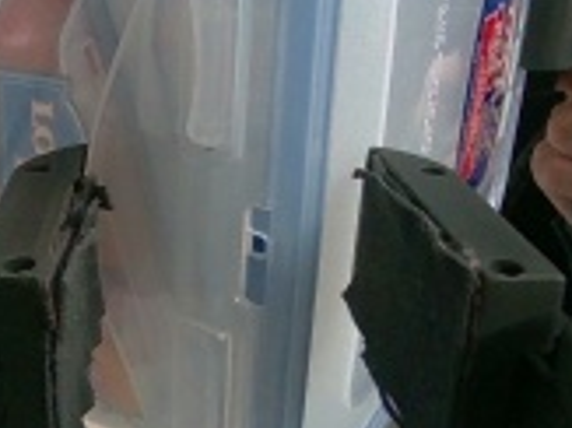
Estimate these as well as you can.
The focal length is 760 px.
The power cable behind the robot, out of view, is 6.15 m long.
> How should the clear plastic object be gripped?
Close the jaws gently on its sides so the thin plastic doesn't bend or crack.
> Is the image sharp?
No, the image is rather blurry and low in detail.
> Does the spot at (201,201) fall at a range of less than 30 centimetres from the camera? Yes or no?
Yes.
> Compute the norm of the vector from the spot at (303,75) to the box at (257,117). Use centimetres. Just the number.
0.8
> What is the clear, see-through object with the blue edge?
It looks like a translucent plastic container.
> Does the box at (257,117) appear closer to the camera than the spot at (19,377) in this picture? Yes or no?
No.
> How far is the spot at (493,54) from where the picture was taken in centimetres? Just the number.
23.0
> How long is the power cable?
6.15 m
